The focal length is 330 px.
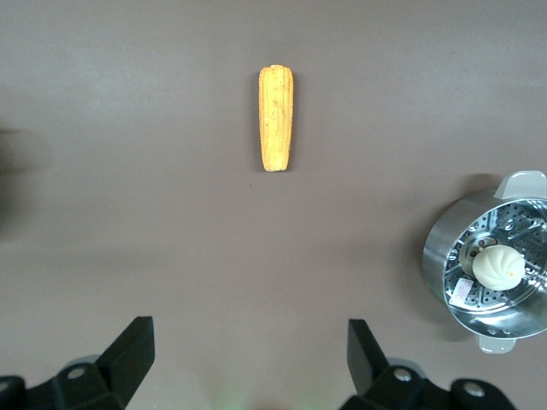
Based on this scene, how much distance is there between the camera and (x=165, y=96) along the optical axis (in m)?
0.52

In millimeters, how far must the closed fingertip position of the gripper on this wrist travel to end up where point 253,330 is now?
490

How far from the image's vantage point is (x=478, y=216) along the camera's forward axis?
0.49 meters

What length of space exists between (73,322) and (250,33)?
59.9cm

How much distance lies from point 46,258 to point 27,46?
0.35 m

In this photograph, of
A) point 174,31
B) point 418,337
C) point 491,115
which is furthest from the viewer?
point 418,337

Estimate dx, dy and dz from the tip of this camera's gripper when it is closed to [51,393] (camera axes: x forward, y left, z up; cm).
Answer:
(-6.6, 5.6, 0.4)

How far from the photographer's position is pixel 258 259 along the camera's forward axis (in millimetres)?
587

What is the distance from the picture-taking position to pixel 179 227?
1.874ft

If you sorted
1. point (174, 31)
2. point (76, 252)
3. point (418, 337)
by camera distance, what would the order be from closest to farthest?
point (174, 31) < point (76, 252) < point (418, 337)

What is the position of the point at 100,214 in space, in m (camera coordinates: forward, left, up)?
(0.564, 0.301, -0.015)

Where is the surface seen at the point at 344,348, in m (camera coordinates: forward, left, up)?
(0.633, -0.133, -0.274)

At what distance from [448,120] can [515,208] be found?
193 millimetres

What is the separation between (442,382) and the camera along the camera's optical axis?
0.65 meters

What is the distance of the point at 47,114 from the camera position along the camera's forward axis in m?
0.52

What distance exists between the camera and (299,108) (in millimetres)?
526

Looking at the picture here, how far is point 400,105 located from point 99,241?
55.6 cm

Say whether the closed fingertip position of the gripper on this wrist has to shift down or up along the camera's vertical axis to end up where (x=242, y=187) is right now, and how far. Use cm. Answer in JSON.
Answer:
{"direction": "up", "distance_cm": 9.1}

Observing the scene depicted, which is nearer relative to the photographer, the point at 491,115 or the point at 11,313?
the point at 491,115

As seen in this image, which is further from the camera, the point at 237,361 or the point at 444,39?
the point at 237,361

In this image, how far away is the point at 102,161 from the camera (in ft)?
1.78

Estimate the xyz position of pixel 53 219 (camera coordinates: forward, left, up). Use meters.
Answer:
(0.565, 0.383, -0.022)

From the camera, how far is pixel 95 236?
573 mm

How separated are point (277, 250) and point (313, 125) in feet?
0.72

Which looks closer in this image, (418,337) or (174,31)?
(174,31)

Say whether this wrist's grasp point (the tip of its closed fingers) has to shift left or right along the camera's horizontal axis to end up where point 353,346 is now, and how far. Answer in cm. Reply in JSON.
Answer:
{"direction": "right", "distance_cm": 4.4}

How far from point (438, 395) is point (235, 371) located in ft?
2.02
